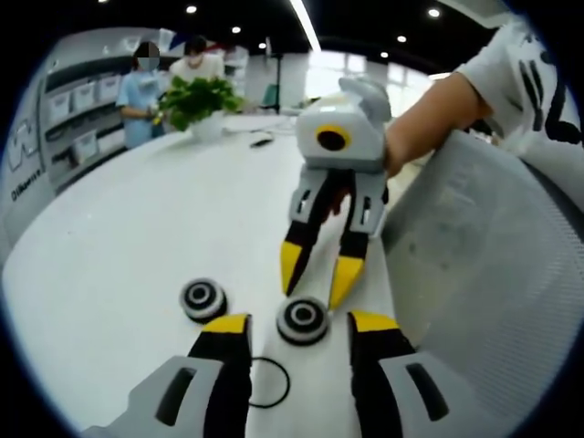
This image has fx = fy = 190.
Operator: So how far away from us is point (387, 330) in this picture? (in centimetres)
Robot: Its depth is about 7.9 centimetres.
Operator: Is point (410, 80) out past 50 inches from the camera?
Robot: yes
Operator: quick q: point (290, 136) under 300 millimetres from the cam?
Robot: no
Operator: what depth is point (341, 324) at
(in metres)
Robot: Roughly 0.155 metres.
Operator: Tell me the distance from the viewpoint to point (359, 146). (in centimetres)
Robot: It's 13.9 centimetres away.
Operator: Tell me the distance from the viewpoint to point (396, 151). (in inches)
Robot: 7.9 inches.
